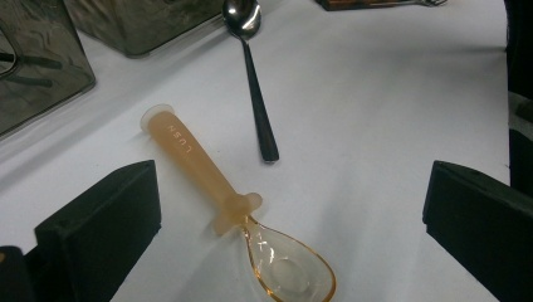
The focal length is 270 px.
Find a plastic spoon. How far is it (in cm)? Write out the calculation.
Location: (294, 276)
Edge pixels: (213, 230), (249, 194)
Apparent size = sqrt((249 - 213)**2 + (230 - 194)**2) = 51 px
True size ~ 2.4 cm
Distance = focal length * true size / apparent size = 270 * 2.4 / 51 = 12.7 cm
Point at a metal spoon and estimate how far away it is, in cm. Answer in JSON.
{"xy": [241, 30], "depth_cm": 23.8}
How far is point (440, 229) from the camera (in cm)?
7.7
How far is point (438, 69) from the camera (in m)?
0.256
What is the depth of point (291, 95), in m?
0.205
